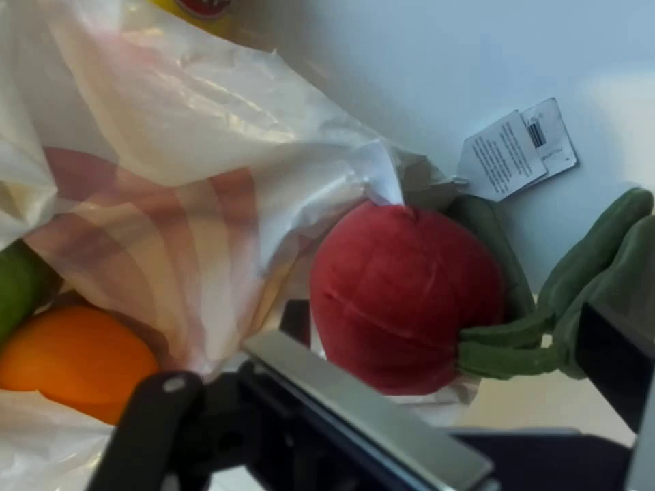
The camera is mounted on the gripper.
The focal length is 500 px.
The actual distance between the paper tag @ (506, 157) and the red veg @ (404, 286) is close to 8.7cm.
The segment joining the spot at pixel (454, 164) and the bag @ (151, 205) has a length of 14.6cm.
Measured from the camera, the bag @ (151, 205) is 24.7cm away.
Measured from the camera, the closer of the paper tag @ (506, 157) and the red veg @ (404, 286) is the red veg.
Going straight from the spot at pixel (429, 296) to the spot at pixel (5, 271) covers 20.0cm.
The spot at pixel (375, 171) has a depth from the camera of 19.2cm.
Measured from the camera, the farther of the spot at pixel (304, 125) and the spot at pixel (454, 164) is the spot at pixel (454, 164).
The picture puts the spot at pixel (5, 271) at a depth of 24.5cm.
